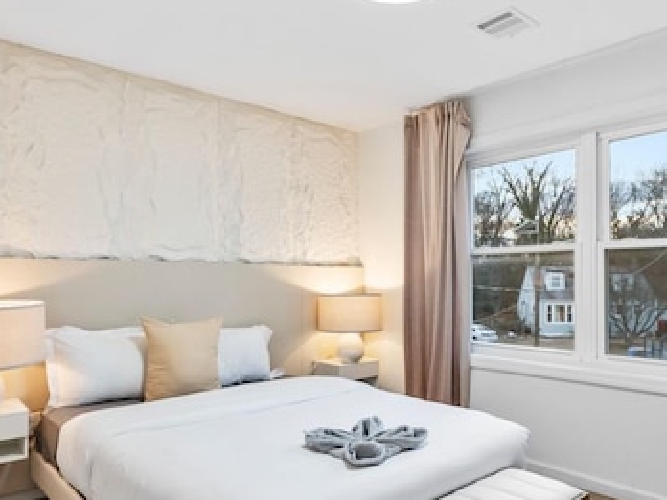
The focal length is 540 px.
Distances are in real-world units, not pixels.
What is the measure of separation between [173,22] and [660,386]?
3078 millimetres

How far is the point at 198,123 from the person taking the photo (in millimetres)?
3710

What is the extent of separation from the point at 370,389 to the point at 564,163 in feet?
6.08

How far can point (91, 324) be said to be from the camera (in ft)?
10.5

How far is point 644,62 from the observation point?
2826mm

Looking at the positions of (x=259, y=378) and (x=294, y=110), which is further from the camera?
(x=294, y=110)

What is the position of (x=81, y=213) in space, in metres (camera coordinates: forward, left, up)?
(3.24, 1.42, 0.20)

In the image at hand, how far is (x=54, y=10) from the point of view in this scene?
8.93 ft

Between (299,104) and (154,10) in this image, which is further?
(299,104)

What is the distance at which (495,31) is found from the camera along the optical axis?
2.74 meters

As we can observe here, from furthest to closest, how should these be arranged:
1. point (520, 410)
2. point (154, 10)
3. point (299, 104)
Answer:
point (299, 104)
point (520, 410)
point (154, 10)

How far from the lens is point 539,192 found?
136 inches

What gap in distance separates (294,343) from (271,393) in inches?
46.4

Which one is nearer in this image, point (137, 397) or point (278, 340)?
point (137, 397)

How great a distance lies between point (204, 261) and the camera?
3669 mm

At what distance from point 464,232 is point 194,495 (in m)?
2.53

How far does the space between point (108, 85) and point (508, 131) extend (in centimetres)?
245

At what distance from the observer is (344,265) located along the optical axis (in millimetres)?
4397

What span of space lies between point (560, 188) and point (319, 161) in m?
1.84

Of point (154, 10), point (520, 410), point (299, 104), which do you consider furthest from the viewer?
point (299, 104)

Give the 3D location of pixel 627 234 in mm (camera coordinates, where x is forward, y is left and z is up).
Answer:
(3001, -1700, 86)

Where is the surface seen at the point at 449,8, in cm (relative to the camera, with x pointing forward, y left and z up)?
(254, -55, 111)

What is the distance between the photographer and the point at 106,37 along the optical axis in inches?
118
